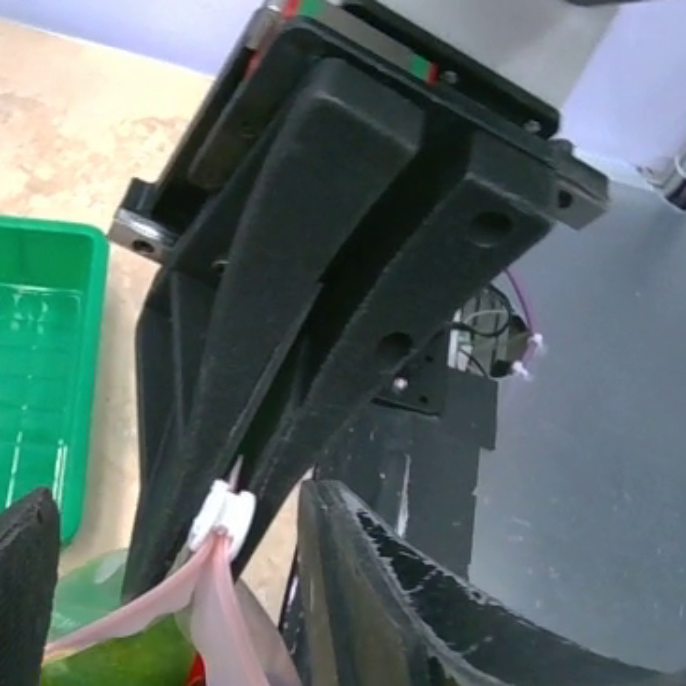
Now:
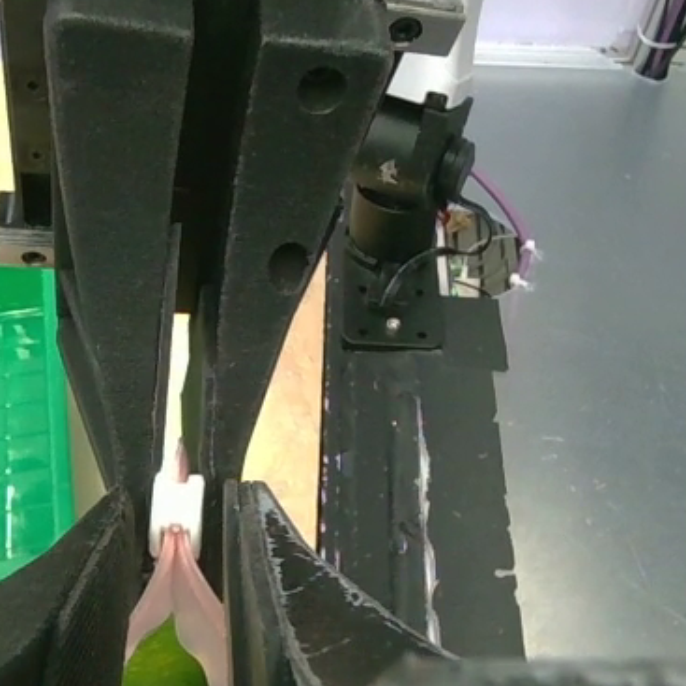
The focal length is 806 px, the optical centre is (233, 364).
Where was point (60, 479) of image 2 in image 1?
[72, 459]
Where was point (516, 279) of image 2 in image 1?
[519, 367]
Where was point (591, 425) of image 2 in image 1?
[558, 517]
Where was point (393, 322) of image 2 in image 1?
[401, 382]
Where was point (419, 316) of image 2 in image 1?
[424, 382]
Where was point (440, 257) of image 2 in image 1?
[454, 330]
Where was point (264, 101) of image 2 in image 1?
moved
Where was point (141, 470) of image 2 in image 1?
moved
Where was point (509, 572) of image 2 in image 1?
hidden
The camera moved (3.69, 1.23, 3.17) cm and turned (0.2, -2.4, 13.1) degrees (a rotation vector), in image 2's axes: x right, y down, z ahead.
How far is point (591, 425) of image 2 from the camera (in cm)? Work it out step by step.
Same point in image 1: (558, 517)
Lens distortion: small
With the camera's turn undone = (558, 517) rotated by (-0.2, 2.4, -13.1) degrees = (625, 440)
Parallax in x = 625 - 591 = 34 px
Pixels from centre = 625 - 233 = 392 px
Depth = (focal length * move right - pixels from centre * move ahead) / parallax = (806 * 3.69 - 392 * 3.17) / 34 = (2974.14 - 1242.64) / 34 = 1731.5 / 34 = 50.9 cm
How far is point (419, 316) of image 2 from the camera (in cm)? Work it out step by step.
Same point in image 1: (424, 382)
Lens distortion: small
With the camera's turn undone = (424, 382) rotated by (-0.2, 2.4, -13.1) degrees = (459, 337)
Parallax in x = 459 - 419 = 40 px
Pixels from centre = 459 - 233 = 226 px
Depth = (focal length * move right - pixels from centre * move ahead) / parallax = (806 * 3.69 - 226 * 3.17) / 40 = (2974.14 - 716.42) / 40 = 2257.72 / 40 = 56.4 cm
